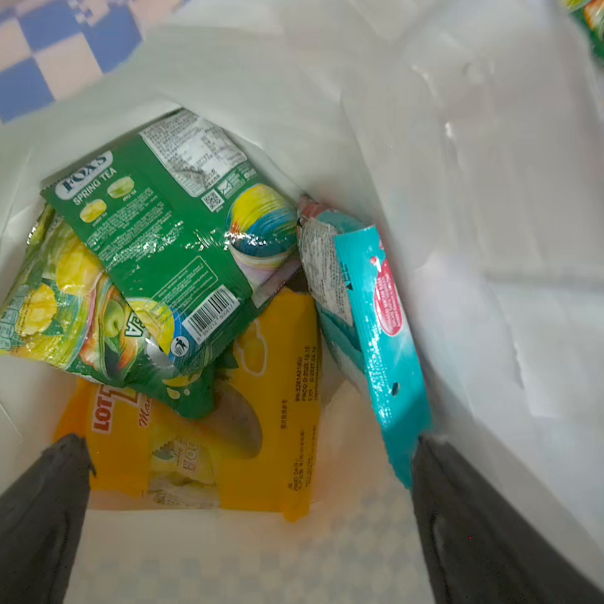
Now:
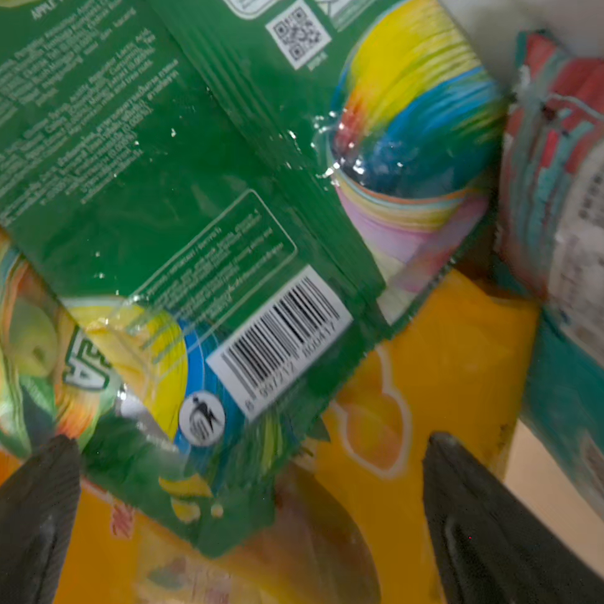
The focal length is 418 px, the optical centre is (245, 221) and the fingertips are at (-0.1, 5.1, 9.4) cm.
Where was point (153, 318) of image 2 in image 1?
[161, 306]
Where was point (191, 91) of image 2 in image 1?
[176, 220]
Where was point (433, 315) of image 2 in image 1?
[276, 304]
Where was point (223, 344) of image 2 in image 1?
[188, 316]
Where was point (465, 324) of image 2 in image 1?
[287, 304]
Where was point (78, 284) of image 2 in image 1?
[133, 292]
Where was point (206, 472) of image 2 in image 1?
[181, 370]
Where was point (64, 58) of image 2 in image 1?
[132, 212]
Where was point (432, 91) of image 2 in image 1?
[264, 217]
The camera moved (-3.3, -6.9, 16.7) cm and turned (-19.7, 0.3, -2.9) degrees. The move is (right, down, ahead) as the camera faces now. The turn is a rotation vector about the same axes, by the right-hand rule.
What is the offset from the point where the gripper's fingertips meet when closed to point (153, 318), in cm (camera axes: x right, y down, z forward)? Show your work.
Match in image 1: (161, 306)
Lens distortion: small
Without the rotation = (161, 306) rotated by (19.7, -0.3, 2.9) degrees = (159, 156)
Shift in y = 156 − 318 = -162 px
Pixels from centre = 156 − 221 = -65 px
Depth = (focal length × move down − pixels from centre × move ahead) ÷ shift = (418 × (-6.9) − (-65) × 16.7) ÷ (-162) = (-2884.2 − (-1085.5)) ÷ (-162) = -1798.7 ÷ (-162) = 11.1 cm
Right of the camera ≈ -2.4 cm
Down from the camera ≈ 2.4 cm
From the fingertips = (right, down, depth) − fingertips = (-2.4, 2.4, 11.1) − (-0.1, 5.1, 9.4) = (-2.3, -2.7, 1.7) cm
Between the fingers? no
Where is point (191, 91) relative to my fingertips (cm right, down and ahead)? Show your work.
Match in image 1: (176, 220)
Lens distortion: small, but non-square pixels can throw off triangulation
Depth ≈ 9.9 cm
Right of the camera ≈ -1.3 cm
Down from the camera ≈ -2.9 cm
From the fingertips = (right, down, depth) − fingertips = (-1.3, -2.9, 9.9) − (-0.1, 5.1, 9.4) = (-1.2, -8.0, 0.5) cm
Between the fingers? no
